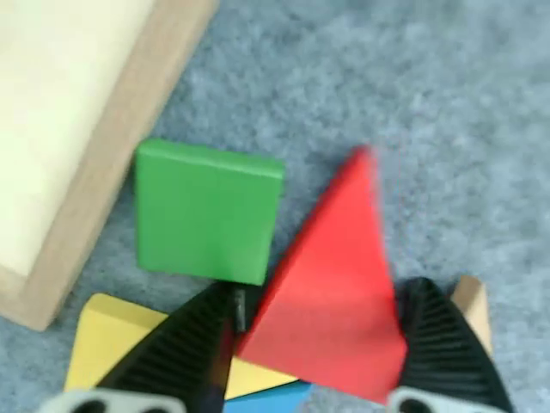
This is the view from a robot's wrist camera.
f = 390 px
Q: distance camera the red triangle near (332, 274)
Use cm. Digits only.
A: 10
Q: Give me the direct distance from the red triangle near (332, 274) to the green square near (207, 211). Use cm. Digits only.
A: 3
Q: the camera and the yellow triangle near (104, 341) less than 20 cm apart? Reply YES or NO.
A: YES
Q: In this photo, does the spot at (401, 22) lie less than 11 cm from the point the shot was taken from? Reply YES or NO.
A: YES
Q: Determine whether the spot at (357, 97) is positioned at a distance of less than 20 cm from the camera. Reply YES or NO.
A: YES
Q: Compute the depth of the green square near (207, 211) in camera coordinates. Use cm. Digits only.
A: 9
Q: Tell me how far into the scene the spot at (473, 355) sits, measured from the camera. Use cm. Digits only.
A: 8
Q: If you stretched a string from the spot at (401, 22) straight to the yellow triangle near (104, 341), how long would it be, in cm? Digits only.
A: 11
